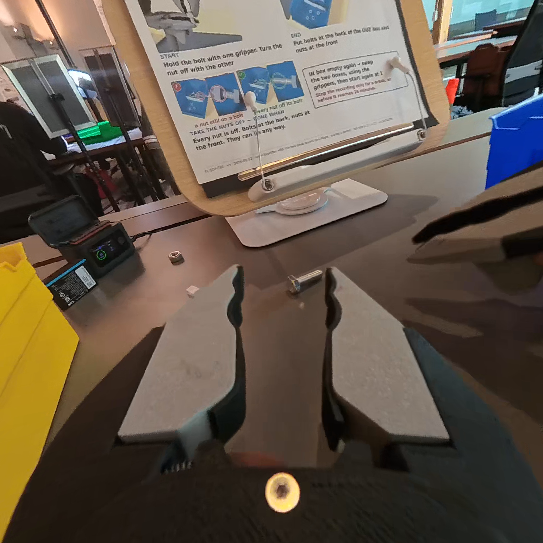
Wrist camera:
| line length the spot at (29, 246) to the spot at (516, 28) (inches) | 149 |
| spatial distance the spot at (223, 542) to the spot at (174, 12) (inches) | 15 |
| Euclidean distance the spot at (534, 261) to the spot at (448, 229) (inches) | 2 |
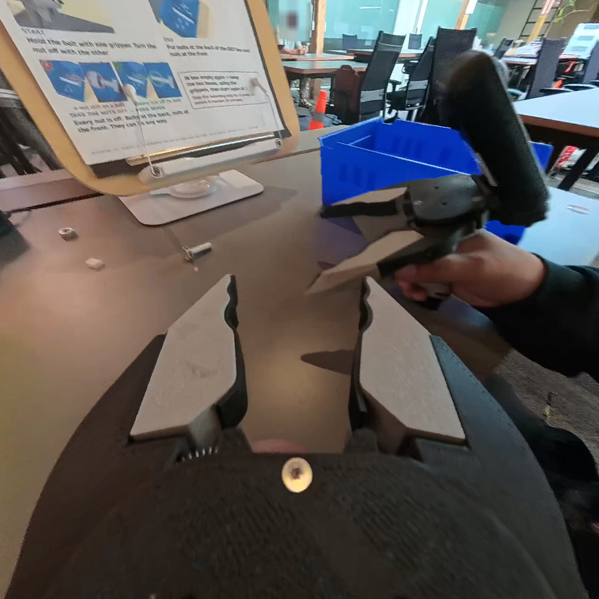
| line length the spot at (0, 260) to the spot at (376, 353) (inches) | 19 |
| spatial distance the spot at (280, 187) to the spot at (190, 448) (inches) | 20 |
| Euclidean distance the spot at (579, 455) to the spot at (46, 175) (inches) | 37 |
